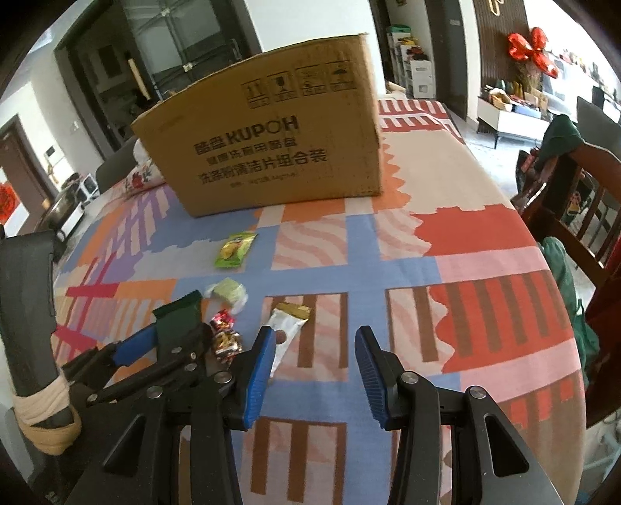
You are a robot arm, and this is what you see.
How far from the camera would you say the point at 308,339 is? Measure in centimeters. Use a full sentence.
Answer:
The distance from the camera to the point at 308,339 is 15.0 cm.
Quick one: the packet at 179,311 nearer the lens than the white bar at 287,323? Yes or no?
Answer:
No
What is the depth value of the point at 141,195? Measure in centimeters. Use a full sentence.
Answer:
The range from the camera to the point at 141,195 is 41.9 cm.
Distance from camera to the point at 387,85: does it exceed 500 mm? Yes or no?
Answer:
Yes
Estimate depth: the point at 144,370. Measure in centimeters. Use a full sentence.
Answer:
In camera coordinates, the point at 144,370 has a depth of 9.5 cm.
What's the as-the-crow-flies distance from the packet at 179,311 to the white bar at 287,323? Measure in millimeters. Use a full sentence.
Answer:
The straight-line distance between the packet at 179,311 and the white bar at 287,323 is 99 mm.
